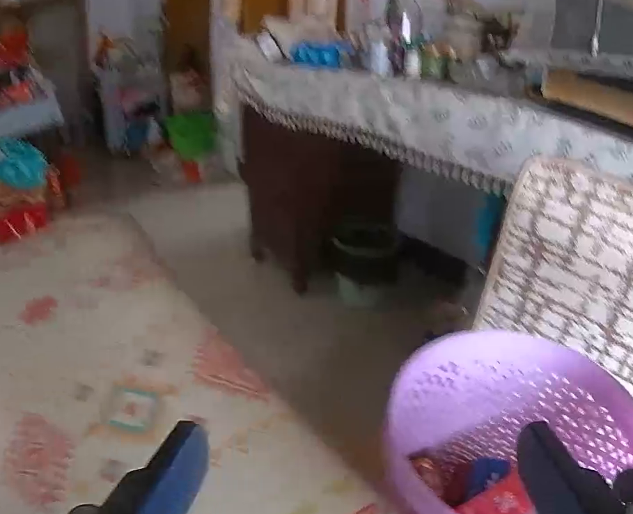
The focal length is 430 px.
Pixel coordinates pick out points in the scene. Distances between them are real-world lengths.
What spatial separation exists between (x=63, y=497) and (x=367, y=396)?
1.11 m

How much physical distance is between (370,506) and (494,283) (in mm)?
409

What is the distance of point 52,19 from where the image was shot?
343.9cm

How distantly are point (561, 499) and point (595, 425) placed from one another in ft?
1.01

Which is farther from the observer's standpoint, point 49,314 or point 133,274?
point 133,274

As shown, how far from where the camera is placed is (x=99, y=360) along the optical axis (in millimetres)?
344

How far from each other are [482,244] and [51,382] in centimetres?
124.3

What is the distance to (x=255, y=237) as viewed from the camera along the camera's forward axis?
1.91m

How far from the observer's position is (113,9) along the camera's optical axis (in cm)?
376.2

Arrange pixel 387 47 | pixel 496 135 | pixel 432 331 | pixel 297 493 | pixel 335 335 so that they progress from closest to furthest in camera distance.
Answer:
1. pixel 297 493
2. pixel 496 135
3. pixel 387 47
4. pixel 432 331
5. pixel 335 335

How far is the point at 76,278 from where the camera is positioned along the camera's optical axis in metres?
0.46

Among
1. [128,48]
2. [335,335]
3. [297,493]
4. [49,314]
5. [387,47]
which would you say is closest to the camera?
[297,493]

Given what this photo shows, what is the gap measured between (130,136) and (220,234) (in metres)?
2.06

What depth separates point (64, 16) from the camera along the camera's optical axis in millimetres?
3510

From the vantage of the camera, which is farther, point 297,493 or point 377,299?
point 377,299

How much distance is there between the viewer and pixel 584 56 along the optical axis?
25.14 inches

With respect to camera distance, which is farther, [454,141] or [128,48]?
[128,48]

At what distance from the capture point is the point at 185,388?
1.040ft

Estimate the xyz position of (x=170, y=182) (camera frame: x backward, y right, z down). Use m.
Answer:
(-2.915, -1.042, -0.543)

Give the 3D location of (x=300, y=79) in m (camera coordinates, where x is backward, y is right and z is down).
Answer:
(-1.273, -0.061, -0.560)

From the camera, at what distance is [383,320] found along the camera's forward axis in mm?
1567

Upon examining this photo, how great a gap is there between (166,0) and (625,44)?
3719mm

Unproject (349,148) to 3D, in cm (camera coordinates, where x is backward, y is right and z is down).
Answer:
(-153.3, 11.3, -40.1)
